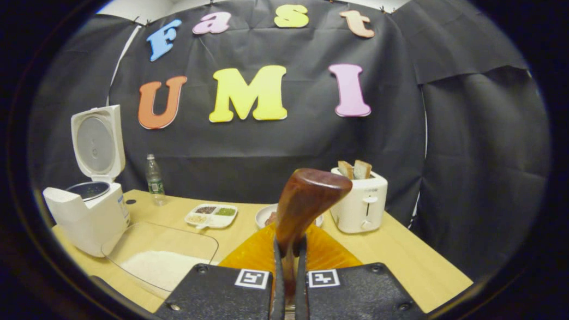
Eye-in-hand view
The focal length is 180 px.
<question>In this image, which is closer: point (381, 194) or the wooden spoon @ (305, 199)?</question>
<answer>The wooden spoon @ (305, 199).</answer>
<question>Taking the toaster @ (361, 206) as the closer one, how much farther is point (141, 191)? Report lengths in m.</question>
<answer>About 0.309 metres.</answer>
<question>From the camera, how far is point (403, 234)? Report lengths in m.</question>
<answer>About 0.355 metres.</answer>
